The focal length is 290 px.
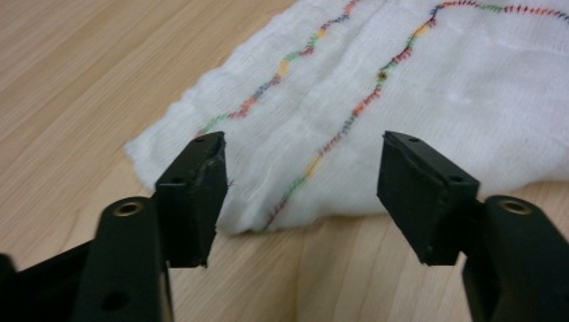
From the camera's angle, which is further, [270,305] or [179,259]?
[270,305]

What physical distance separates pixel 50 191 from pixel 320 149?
0.140 m

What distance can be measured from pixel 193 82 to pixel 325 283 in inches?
5.13

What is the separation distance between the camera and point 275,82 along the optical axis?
161 mm

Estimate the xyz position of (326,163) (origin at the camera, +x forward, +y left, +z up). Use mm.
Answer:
(134, -19, -1)

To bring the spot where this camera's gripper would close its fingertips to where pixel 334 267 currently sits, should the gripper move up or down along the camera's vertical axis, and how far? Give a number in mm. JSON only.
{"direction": "down", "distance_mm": 51}

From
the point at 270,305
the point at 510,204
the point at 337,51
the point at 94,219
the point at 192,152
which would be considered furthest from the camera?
the point at 337,51

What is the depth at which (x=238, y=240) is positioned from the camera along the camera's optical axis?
13.3cm

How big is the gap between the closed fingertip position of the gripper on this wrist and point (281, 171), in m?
0.029

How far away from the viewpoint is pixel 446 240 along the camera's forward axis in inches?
2.91

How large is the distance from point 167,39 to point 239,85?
6.6cm

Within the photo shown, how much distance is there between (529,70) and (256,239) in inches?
5.60

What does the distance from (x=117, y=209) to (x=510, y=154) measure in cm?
13.7

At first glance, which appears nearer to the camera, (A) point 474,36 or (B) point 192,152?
(B) point 192,152

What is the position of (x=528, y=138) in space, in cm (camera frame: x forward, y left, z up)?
(11.3, -9.5, 0.9)

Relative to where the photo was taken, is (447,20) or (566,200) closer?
(566,200)

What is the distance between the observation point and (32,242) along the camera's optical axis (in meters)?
0.139

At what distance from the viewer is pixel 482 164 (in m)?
0.114

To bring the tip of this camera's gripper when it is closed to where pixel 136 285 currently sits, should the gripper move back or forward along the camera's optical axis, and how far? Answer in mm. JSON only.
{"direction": "back", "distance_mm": 56}

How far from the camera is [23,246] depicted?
0.455 feet

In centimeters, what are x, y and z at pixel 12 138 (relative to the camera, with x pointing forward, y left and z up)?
(16.4, 15.4, 1.3)

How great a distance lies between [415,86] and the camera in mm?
140

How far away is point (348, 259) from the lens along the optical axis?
0.127 metres

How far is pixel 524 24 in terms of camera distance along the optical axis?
0.143m

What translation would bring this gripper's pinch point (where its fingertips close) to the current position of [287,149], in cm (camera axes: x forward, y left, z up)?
(3.3, 0.3, 0.1)

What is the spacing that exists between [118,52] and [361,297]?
197mm

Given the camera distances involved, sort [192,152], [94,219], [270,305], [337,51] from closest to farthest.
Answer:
[192,152], [270,305], [94,219], [337,51]
